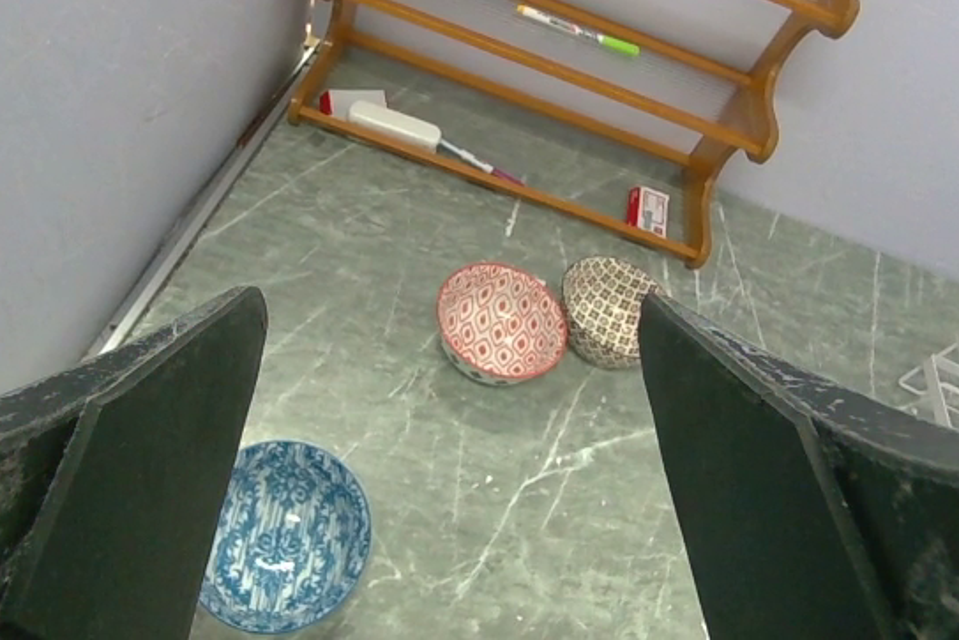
- Relative to the hand, does the blue bowl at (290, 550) fall on the left or right?
= left
- How far does the hand need to go straight ahead to be even with the blue bowl? (Unit: cm)
= 4.8
